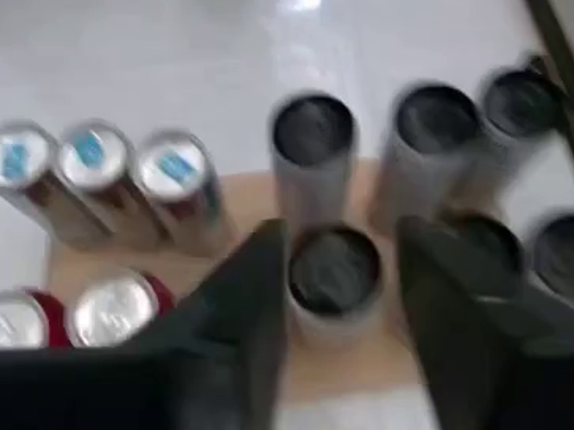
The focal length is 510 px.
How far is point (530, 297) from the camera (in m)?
0.07
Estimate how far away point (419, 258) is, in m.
0.09
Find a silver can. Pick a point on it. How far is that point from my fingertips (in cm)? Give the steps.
Where the fingertips would meet: at (337, 250), depth ~ 10.9 cm
Silver can: at (176, 177), depth ~ 33.0 cm
Ahead = object depth - fingertip depth = 33.0 - 10.9 = 22.1 cm
Right of the fingertips ~ -8.3 cm
Down from the fingertips ~ -0.9 cm
Distance = sqrt(ahead**2 + right**2 + down**2) = sqrt(22.1**2 + (-8.3)**2 + (-0.9)**2) = 23.6 cm
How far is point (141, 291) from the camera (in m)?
0.31
